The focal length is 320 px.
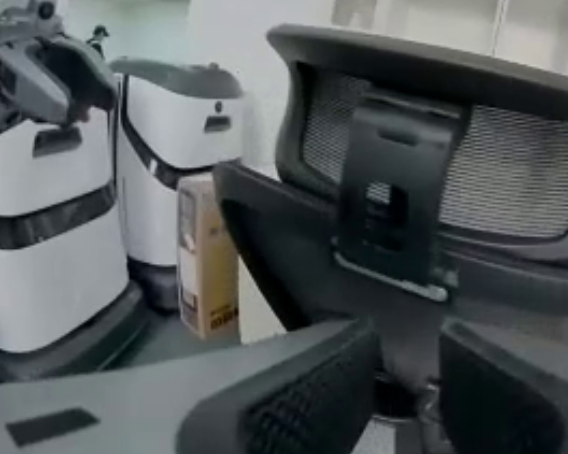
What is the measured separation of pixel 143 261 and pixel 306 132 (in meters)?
1.34

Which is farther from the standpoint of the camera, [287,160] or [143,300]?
[143,300]

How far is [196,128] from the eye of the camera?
1313mm

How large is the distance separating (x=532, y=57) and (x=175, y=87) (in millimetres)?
1386

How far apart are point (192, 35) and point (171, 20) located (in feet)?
9.86

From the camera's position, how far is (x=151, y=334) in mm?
1416

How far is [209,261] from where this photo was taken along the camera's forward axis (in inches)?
50.11

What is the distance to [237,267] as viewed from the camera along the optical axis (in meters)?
1.37

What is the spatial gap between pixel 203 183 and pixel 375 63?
1030mm

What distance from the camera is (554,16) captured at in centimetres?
74.3

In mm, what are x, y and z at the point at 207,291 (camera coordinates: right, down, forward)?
(-296, 247, 1329)

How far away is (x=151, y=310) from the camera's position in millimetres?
1506

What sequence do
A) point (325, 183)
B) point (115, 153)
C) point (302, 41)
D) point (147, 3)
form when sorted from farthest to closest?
point (147, 3)
point (115, 153)
point (325, 183)
point (302, 41)

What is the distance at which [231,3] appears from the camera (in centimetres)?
157.7

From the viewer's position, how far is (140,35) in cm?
456.8

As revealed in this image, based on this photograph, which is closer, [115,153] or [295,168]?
[295,168]

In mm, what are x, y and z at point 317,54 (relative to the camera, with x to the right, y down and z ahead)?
(18, -124, 219)

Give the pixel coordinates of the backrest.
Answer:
(444, 164)
